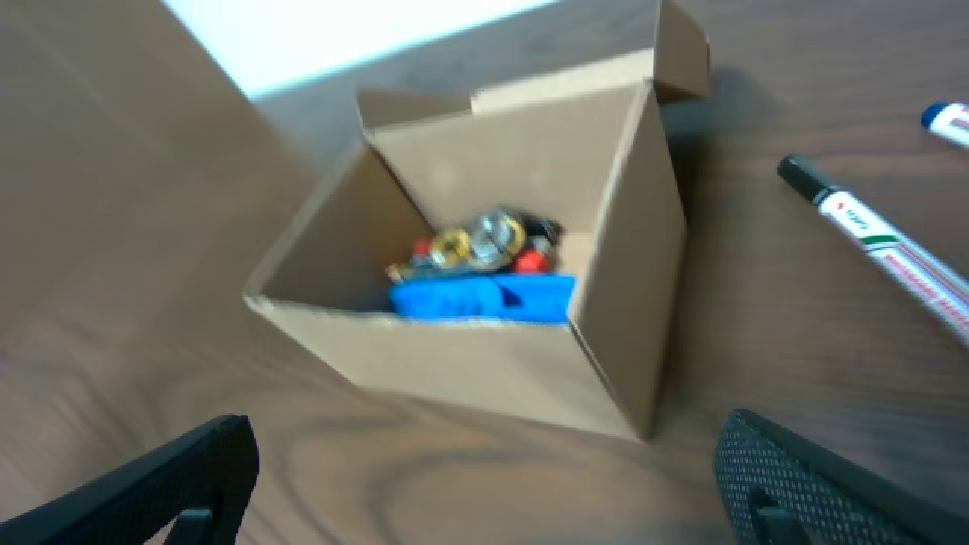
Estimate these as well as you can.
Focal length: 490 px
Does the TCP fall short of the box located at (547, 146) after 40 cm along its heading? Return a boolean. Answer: false
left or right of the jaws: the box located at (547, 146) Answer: Going by the photo, right.
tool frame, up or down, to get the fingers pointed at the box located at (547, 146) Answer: Move up.
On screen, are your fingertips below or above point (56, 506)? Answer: In the camera image, the fingertips are above point (56, 506).
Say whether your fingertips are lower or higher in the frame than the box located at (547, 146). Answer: In the frame, the fingertips appear lower than the box located at (547, 146).
